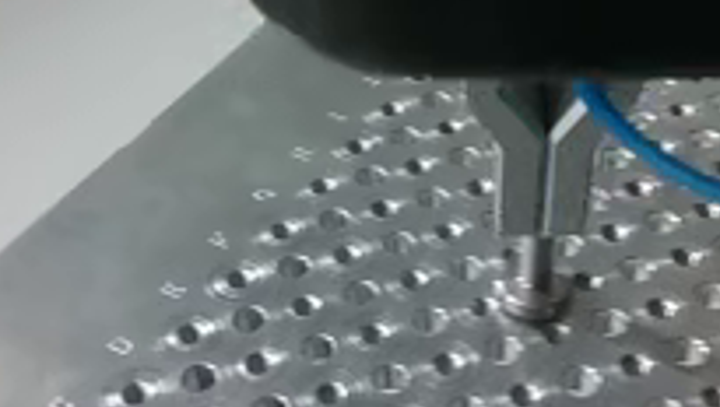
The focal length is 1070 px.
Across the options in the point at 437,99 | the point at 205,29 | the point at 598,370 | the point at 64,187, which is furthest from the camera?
the point at 205,29

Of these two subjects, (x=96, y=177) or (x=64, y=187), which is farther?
(x=64, y=187)

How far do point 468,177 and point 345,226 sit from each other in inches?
1.55

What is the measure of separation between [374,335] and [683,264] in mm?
85

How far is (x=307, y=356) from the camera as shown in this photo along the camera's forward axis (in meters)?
0.263

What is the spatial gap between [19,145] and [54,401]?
126.1 cm

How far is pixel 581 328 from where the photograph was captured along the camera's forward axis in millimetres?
262

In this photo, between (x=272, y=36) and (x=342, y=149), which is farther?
(x=272, y=36)

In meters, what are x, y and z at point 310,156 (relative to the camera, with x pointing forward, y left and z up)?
(0.316, 0.014, 0.014)

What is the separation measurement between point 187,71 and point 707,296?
133.8 cm

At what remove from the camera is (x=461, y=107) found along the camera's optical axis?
329 millimetres

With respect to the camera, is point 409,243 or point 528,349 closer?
point 528,349

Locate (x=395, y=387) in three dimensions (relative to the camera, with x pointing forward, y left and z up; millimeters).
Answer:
(254, -8, -43)

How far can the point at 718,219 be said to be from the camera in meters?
0.286

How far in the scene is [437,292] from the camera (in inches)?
10.75

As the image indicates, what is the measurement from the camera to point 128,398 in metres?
0.256

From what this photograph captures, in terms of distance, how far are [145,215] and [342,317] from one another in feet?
0.222

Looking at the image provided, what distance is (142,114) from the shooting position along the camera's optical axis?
1484 millimetres

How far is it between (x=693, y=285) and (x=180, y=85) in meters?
1.316

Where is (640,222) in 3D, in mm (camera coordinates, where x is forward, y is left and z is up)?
(287, -77, -5)

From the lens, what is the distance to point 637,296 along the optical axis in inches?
10.54

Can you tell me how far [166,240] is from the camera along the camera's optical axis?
29.3cm

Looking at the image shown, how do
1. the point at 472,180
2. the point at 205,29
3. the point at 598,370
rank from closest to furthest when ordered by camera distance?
the point at 598,370, the point at 472,180, the point at 205,29
